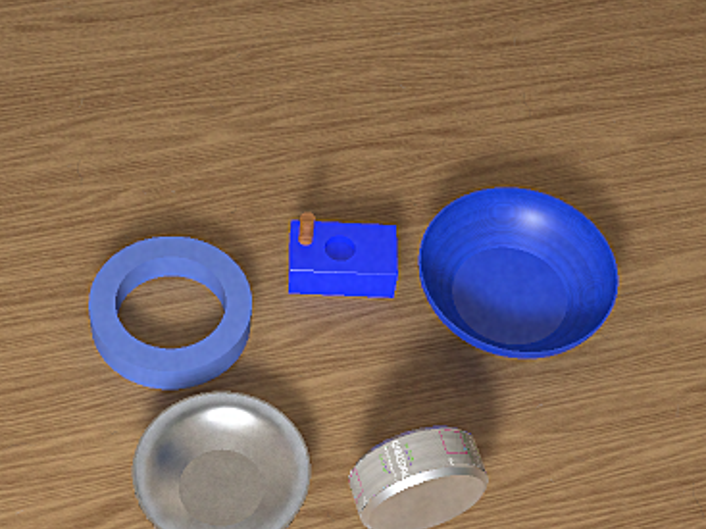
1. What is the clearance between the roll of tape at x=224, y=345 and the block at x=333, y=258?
3.0 cm
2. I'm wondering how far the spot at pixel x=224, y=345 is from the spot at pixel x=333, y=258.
10.7 cm
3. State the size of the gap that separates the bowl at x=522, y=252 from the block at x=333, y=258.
1.5 cm
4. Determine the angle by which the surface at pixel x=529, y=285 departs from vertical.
90°
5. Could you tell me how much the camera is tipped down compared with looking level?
55°
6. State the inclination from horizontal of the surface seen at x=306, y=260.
2°
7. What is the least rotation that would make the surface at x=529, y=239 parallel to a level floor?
37°
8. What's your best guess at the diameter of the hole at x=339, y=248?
2.2 cm
